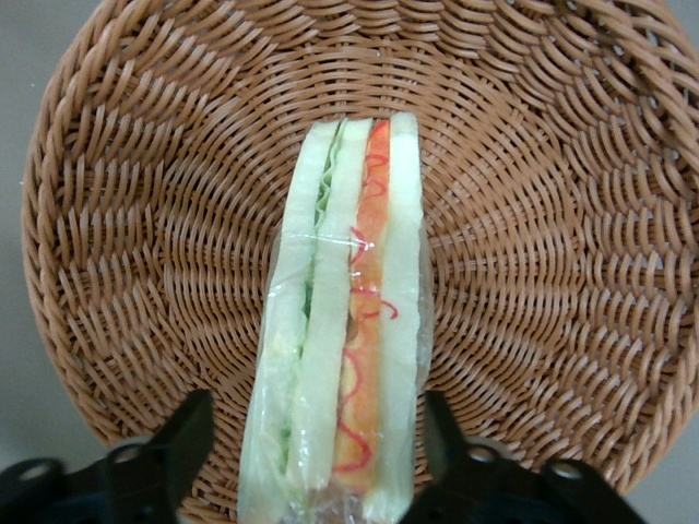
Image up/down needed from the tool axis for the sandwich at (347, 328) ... up
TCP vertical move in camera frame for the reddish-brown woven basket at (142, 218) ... up
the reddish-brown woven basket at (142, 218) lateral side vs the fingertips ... left
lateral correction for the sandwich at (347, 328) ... right
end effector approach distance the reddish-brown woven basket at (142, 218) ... 6.7 cm
